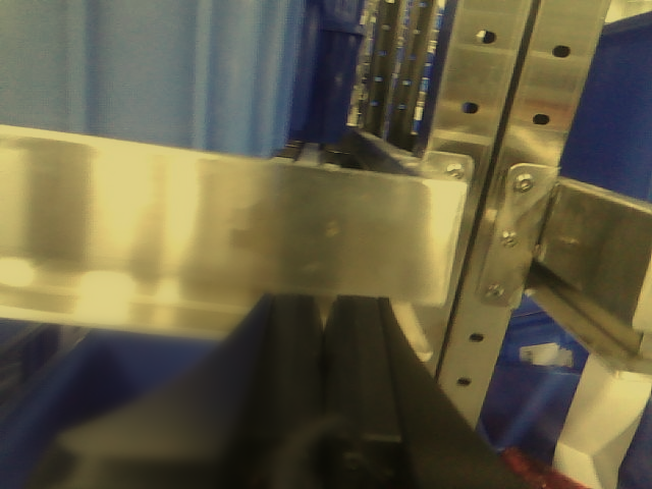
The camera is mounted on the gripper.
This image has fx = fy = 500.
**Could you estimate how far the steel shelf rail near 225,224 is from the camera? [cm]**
26 cm

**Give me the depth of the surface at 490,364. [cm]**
45 cm

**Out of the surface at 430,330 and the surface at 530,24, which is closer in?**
the surface at 530,24

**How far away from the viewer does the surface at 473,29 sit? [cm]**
34 cm

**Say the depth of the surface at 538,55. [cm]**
35 cm

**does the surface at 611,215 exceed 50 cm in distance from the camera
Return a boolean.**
false

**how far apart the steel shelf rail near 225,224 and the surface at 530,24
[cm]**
25 cm

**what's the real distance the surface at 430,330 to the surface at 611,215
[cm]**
19 cm

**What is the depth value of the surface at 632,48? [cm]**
46 cm

